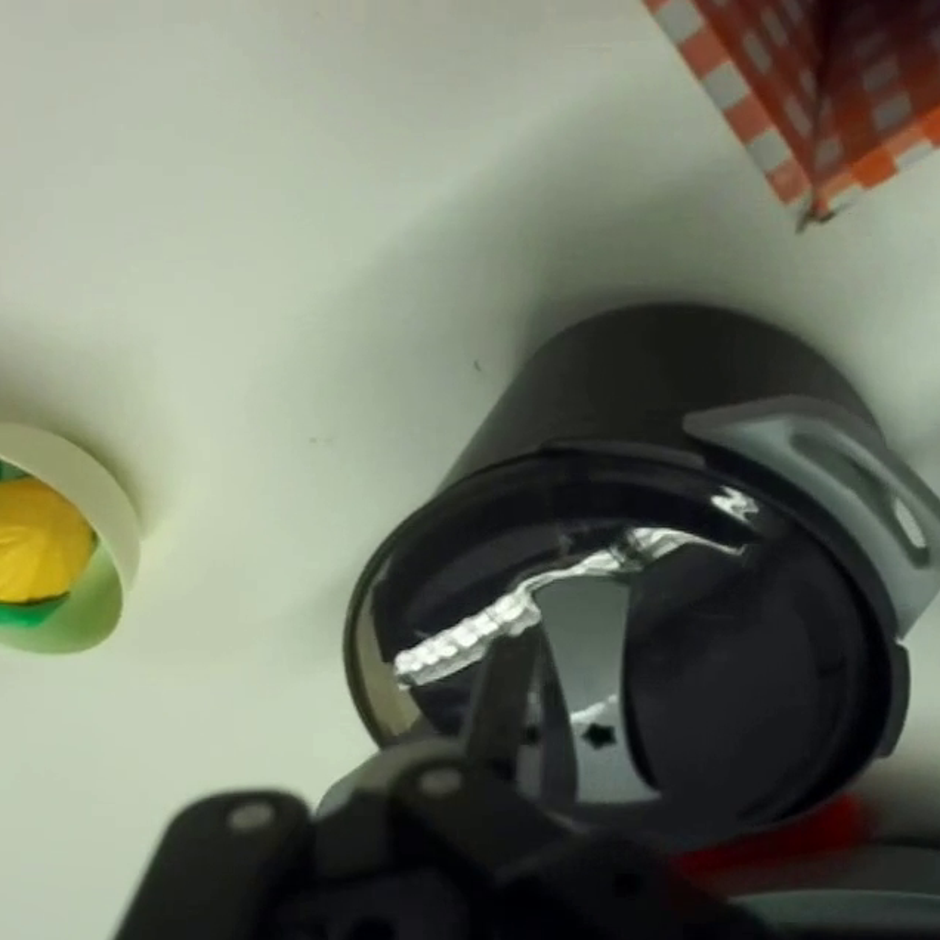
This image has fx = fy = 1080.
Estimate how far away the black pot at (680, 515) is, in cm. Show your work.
Real span ≈ 9.9 cm
Opposite edges: (443, 483), (905, 664)
Apparent span = √((905 - 443)² + (664 - 483)²) = 496 px
Depth = focal length · real span / apparent span = 1080 · 9.9 / 496 = 21.6 cm
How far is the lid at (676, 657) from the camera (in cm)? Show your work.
Real span ≈ 11.0 cm
Opposite edges: (387, 544), (867, 733)
Apparent span = √((867 - 387)² + (733 - 544)²) = 516 px
Depth = focal length · real span / apparent span = 1080 · 11.0 / 516 = 23.0 cm
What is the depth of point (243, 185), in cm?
27.7
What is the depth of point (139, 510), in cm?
35.1
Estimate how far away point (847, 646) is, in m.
0.223
